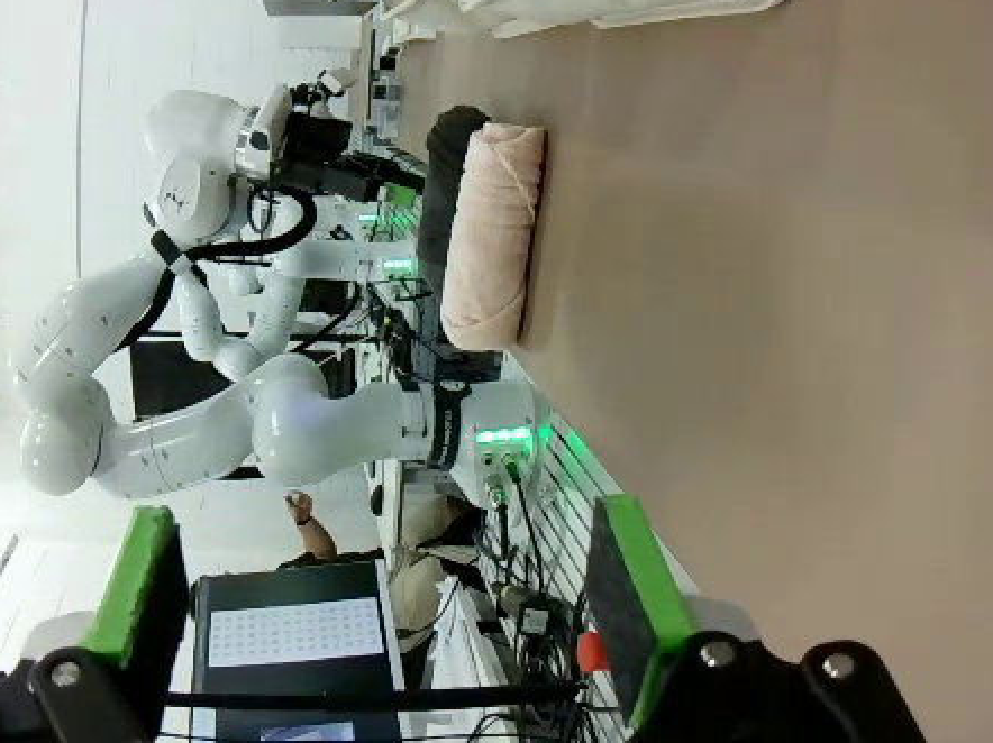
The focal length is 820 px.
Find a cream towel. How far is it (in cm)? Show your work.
Pixel: (484, 301)
Opposite edges: (476, 349), (507, 127)
Span in the image = √((507 − 476)² + (349 − 127)²) = 224 px
Actual span ≈ 21.0 cm
Depth = focal length × actual span / span in the image = 820 × 21.0 / 224 = 76.9 cm
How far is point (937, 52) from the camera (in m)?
0.258
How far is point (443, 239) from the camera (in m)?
0.905
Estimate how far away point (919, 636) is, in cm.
25.5
